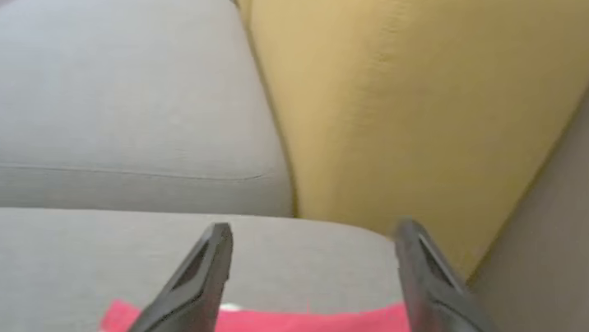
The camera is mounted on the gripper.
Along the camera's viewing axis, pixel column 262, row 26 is 106 centimeters out.
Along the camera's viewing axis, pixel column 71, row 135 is 49 centimeters out.
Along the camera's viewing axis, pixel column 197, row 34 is 90 centimeters out.
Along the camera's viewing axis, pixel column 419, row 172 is 49 centimeters out.
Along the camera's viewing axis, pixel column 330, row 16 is 53 centimeters out.
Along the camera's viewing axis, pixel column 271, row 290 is 31 centimeters out.
